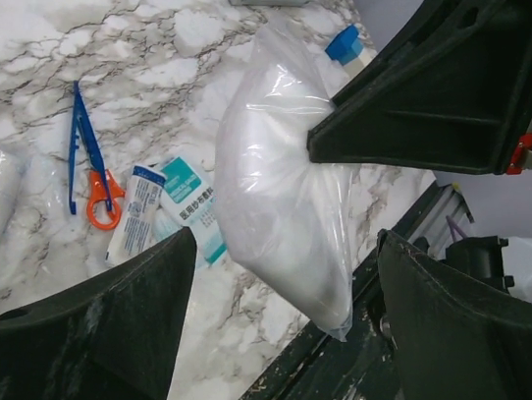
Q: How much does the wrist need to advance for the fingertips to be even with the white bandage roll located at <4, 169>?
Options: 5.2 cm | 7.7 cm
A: 7.7 cm
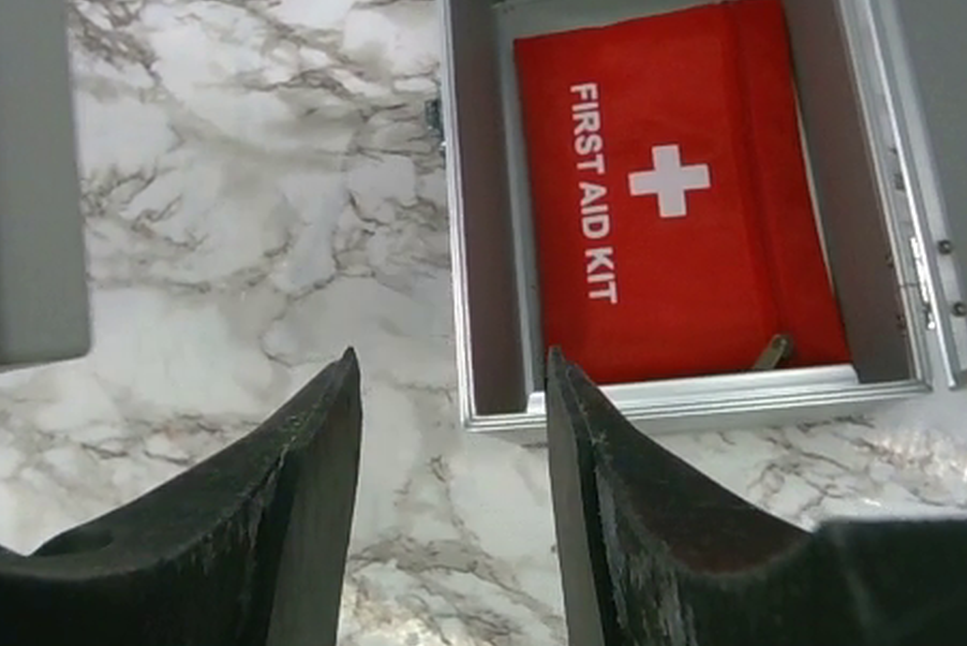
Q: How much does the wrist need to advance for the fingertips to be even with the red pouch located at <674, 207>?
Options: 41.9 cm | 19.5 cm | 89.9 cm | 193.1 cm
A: 19.5 cm
